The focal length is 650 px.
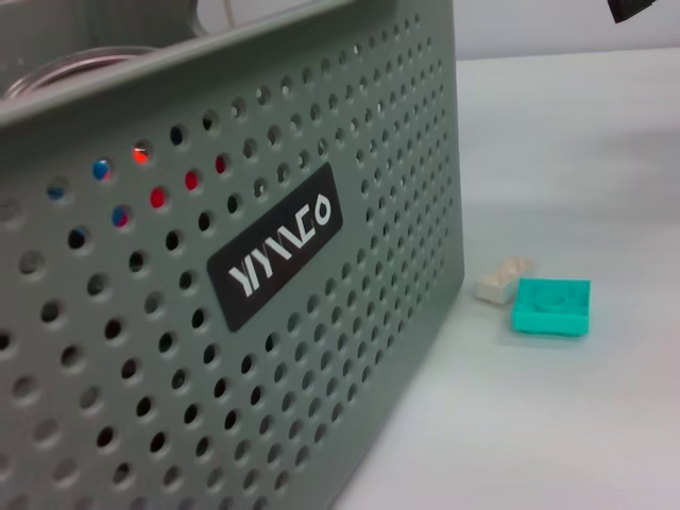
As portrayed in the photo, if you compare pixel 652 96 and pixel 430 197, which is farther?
pixel 652 96

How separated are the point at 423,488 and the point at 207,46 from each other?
16.8 centimetres

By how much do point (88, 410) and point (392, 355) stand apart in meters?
0.135

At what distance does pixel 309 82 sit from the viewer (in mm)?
180

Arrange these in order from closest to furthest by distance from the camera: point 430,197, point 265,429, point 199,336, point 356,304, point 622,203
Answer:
point 199,336, point 265,429, point 356,304, point 430,197, point 622,203

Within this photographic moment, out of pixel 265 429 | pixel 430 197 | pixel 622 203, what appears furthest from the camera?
pixel 622 203

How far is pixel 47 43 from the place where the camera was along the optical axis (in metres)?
0.374

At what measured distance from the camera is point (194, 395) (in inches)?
6.07

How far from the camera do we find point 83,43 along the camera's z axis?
0.391 meters

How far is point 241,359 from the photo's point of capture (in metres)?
0.166

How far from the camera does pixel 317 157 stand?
0.185 metres

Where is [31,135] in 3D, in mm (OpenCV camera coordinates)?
(-52, -21, 112)

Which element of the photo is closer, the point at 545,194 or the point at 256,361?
the point at 256,361

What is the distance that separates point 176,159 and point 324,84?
6.1 cm

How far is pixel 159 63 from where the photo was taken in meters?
0.124

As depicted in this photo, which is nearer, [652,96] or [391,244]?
[391,244]

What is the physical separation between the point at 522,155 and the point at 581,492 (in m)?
0.335

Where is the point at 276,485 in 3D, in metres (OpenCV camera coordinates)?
(-0.016, 0.066, 0.189)

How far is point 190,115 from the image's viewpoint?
0.466 feet

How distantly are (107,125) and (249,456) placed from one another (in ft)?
0.310

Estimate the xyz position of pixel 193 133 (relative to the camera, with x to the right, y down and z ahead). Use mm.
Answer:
(-31, -28, 144)

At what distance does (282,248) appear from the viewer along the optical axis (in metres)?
0.175

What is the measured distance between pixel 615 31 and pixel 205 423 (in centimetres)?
77.6
